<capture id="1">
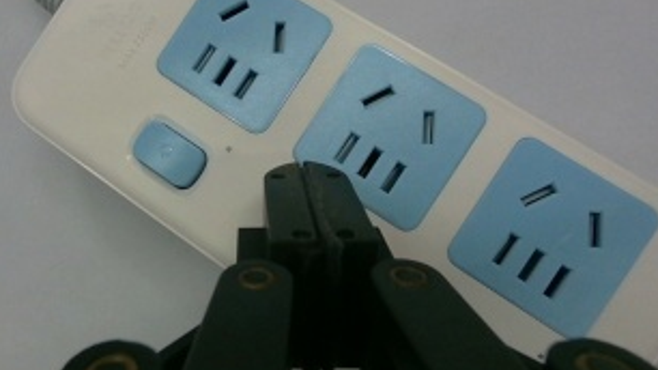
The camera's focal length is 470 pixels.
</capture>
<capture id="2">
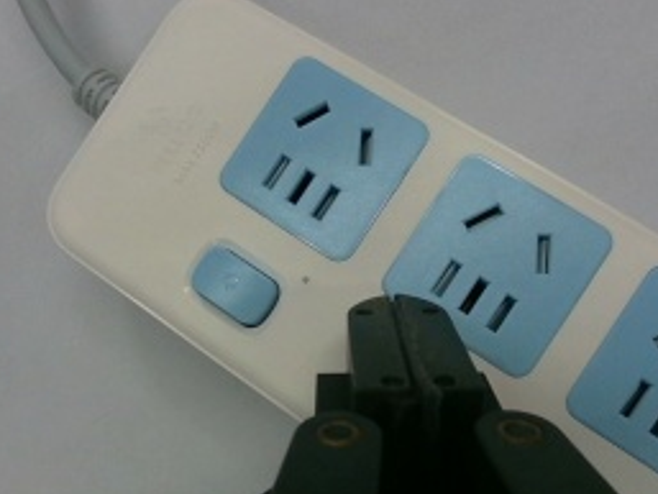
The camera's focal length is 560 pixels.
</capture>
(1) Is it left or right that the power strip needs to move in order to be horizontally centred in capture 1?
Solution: right
